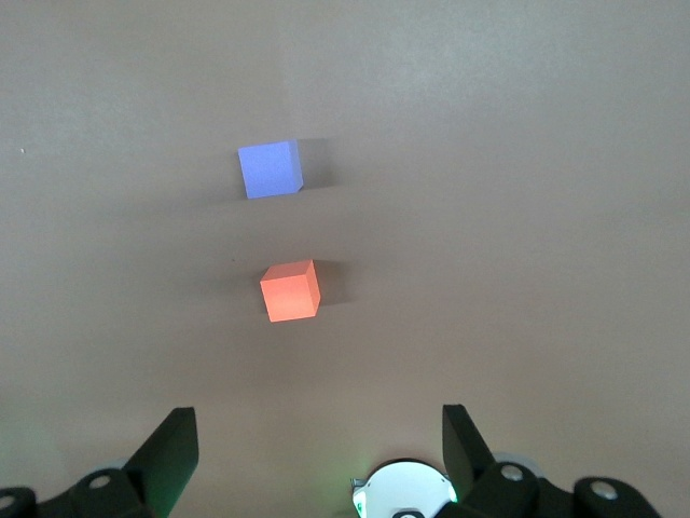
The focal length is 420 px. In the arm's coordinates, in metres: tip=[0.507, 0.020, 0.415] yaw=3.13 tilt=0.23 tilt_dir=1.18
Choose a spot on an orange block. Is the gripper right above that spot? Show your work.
Orange block: pixel (288, 285)
Going straight down, the gripper lands at: (362, 204)
Offset right in the picture ≈ -0.094 m
Offset up in the picture ≈ -0.095 m
Picture right, in the arm's axes = (cos(yaw), sin(yaw)) = (cos(3.13), sin(3.13)) = (-1.000, 0.012)
Picture up, in the arm's axes = (-sin(yaw), cos(yaw)) = (-0.012, -1.000)
Move = offset right · picture right + offset up · picture up = -0.094 · (-1.000, 0.012) + (-0.095) · (-0.012, -1.000) = (0.095, 0.094) m
Goal = tip + move = (0.507, 0.020) + (0.095, 0.094) = (0.602, 0.114) m
Length of the move = √(0.095² + 0.094²) = 0.134 m
Lined up (within 0.02 m)? 0.134 ≥ 0.02, so no
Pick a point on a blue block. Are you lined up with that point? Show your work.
Blue block: pixel (272, 169)
Going straight down, the gripper lands at: (362, 204)
Offset right in the picture ≈ -0.104 m
Offset up in the picture ≈ 0.053 m
Picture right, in the arm's axes = (cos(yaw), sin(yaw)) = (cos(3.13), sin(3.13)) = (-1.000, 0.012)
Picture up, in the arm's axes = (-sin(yaw), cos(yaw)) = (-0.012, -1.000)
Move = offset right · picture right + offset up · picture up = -0.104 · (-1.000, 0.012) + 0.053 · (-0.012, -1.000) = (0.103, -0.054) m
Goal = tip + move = (0.507, 0.020) + (0.103, -0.054) = (0.610, -0.034) m
Length of the move = √(0.103² + (-0.054)²) = 0.116 m
Lined up (within 0.02 m)? 0.116 ≥ 0.02, so no
